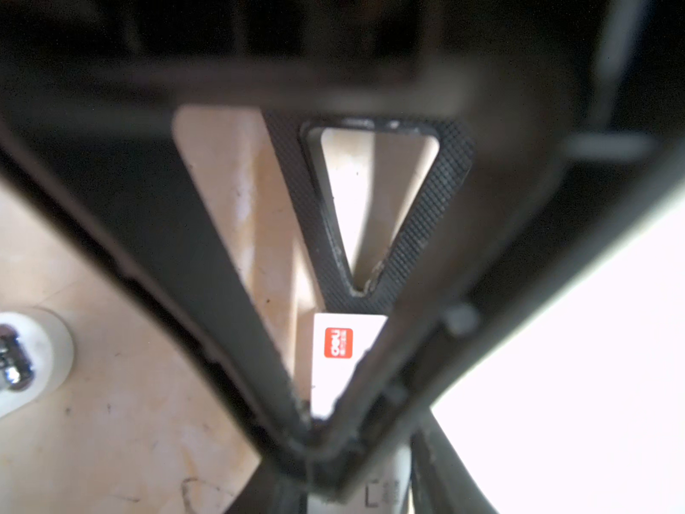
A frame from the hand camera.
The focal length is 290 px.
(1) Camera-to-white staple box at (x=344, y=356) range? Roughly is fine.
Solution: about 9 centimeters
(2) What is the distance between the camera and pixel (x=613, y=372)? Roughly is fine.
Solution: about 10 centimeters
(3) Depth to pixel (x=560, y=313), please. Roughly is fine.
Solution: about 10 centimeters
